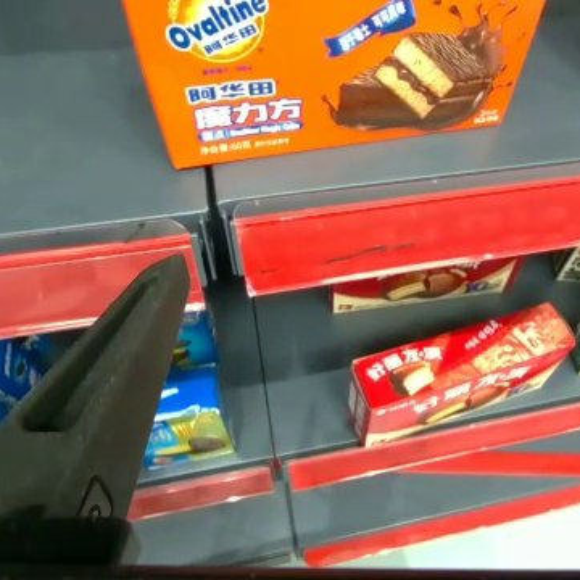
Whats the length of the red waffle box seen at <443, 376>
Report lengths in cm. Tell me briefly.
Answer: 25.5 centimeters end to end.
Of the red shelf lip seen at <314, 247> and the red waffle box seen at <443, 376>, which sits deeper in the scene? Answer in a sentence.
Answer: The red waffle box is deeper.
